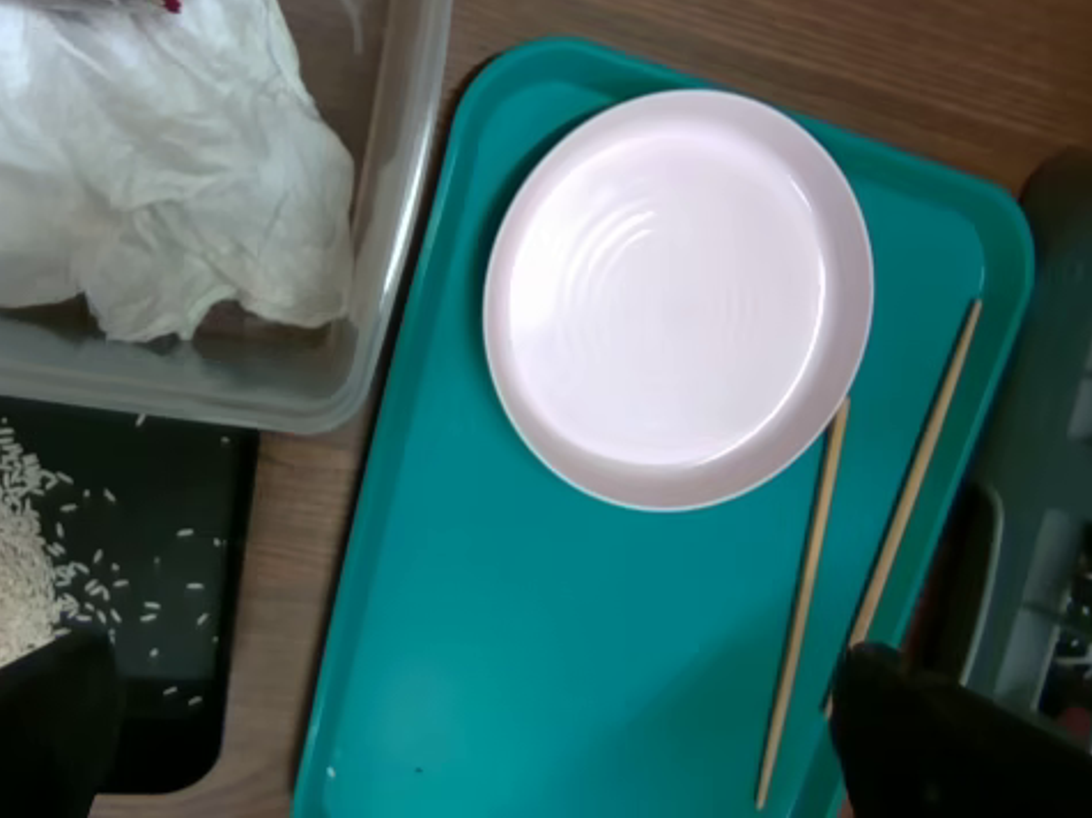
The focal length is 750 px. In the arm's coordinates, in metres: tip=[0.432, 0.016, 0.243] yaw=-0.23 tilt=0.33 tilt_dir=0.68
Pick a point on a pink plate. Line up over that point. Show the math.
Pink plate: pixel (679, 288)
Going straight down, the gripper lands at: (363, 376)
Gap right in the image: about 0.145 m
Gap up in the image: about 0.039 m
Image right, in the arm's axes = (cos(yaw), sin(yaw)) = (cos(-0.23), sin(-0.23)) = (0.974, -0.228)
Image up, in the arm's axes = (-sin(yaw), cos(yaw)) = (0.228, 0.974)
Move = gap right * image right + gap up * image up = 0.145 * (0.974, -0.228) + 0.039 * (0.228, 0.974) = (0.150, 0.005) m
Target = tip + move = (0.432, 0.016) + (0.150, 0.005) = (0.582, 0.021) m
Length of the move = sqrt(0.150^2 + 0.005^2) = 0.150 m
Lined up already (within 0.02 m)? 0.150 >= 0.02, so no
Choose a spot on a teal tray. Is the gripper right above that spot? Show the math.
Teal tray: pixel (557, 646)
Going straight down, the gripper lands at: (363, 376)
Gap right in the image: about 0.095 m
Gap up in the image: about -0.141 m
Image right, in the arm's axes = (cos(yaw), sin(yaw)) = (cos(-0.23), sin(-0.23)) = (0.974, -0.228)
Image up, in the arm's axes = (-sin(yaw), cos(yaw)) = (0.228, 0.974)
Move = gap right * image right + gap up * image up = 0.095 * (0.974, -0.228) + (-0.141) * (0.228, 0.974) = (0.060, -0.159) m
Target = tip + move = (0.432, 0.016) + (0.060, -0.159) = (0.492, -0.143) m
Length of the move = sqrt(0.060^2 + (-0.159)^2) = 0.170 m
Lined up (within 0.02 m)? 0.170 >= 0.02, so no
